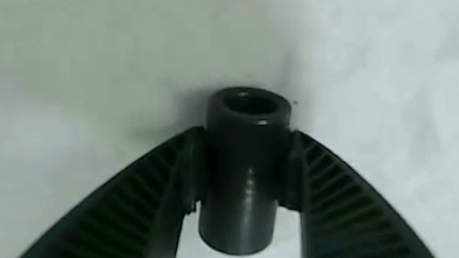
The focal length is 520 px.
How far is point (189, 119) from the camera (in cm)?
13.8
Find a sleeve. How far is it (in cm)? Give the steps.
Position in the image: (242, 185)
Opposite edges: (240, 254), (252, 88)
Apparent size = sqrt((252 - 240)^2 + (254 - 88)^2) = 166 px
True size: about 4.1 cm
Depth = focal length * true size / apparent size = 520 * 4.1 / 166 = 12.8 cm
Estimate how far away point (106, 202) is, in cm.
10.2
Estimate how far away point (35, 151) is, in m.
0.140
